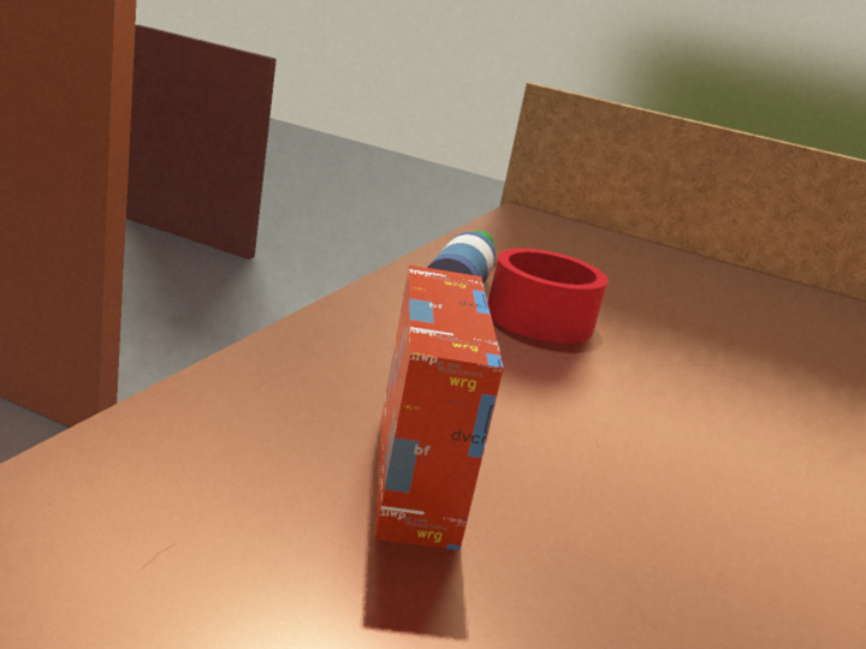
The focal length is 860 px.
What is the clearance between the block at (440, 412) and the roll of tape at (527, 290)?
approximately 186 mm

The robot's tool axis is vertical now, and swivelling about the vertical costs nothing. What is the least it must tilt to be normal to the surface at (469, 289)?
approximately 0°

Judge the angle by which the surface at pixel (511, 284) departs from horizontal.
approximately 90°

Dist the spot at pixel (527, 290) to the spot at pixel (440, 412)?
approximately 311 mm

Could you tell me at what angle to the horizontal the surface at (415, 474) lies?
approximately 90°

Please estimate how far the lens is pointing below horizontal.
approximately 22°

